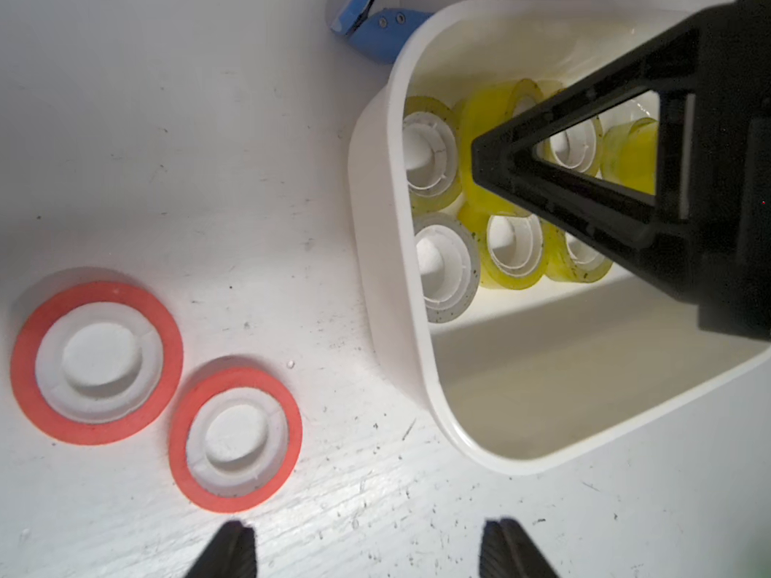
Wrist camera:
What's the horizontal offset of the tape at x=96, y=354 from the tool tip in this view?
10.0 centimetres left
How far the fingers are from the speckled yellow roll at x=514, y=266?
17.3 centimetres
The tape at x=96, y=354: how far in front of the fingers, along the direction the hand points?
8.2 centimetres
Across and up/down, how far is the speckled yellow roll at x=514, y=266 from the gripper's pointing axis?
7.0 centimetres right, then 2.4 centimetres down
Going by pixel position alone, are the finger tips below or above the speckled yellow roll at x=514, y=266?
below
